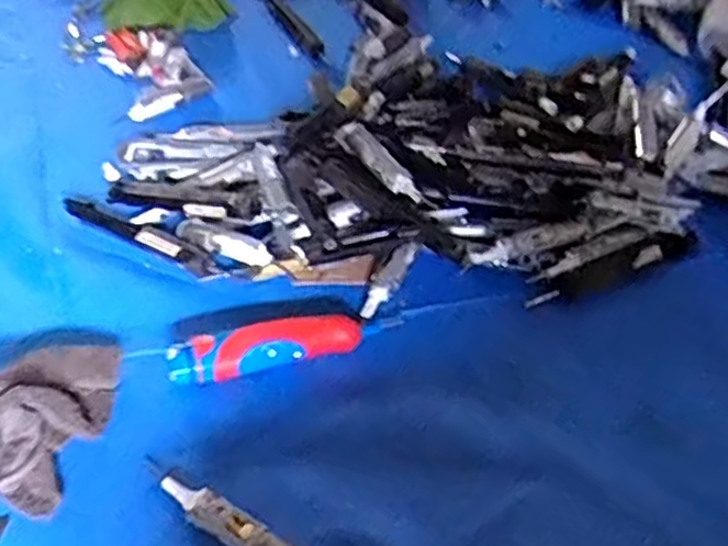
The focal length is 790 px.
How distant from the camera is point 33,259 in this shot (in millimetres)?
594

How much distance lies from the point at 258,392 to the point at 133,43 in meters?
0.479

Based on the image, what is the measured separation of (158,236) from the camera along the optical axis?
600mm

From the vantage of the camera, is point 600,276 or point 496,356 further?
point 600,276

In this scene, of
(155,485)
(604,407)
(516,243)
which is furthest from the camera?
(516,243)

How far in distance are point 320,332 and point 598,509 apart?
0.200 metres

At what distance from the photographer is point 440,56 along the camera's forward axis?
85.2 centimetres

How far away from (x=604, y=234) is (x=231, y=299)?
0.942 feet

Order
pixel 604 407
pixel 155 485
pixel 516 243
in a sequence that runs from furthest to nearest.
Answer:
pixel 516 243, pixel 604 407, pixel 155 485

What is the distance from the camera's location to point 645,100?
718 mm

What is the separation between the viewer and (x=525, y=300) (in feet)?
1.927

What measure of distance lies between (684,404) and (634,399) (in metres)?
0.034

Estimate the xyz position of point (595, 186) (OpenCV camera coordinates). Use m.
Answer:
(0.181, -0.068, 0.630)

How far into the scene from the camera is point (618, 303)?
1.930 feet

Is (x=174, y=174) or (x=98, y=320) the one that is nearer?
(x=98, y=320)

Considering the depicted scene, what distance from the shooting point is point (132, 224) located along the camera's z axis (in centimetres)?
61.1

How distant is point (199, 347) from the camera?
507 mm

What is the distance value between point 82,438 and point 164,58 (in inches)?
17.72

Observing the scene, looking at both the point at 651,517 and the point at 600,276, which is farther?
the point at 600,276

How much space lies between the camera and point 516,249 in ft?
1.959

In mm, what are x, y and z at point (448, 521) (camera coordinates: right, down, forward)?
(48, 141, 455)

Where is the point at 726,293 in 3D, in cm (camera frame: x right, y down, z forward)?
(27.0, 1.5, 60.7)

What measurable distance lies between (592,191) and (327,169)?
0.208 meters
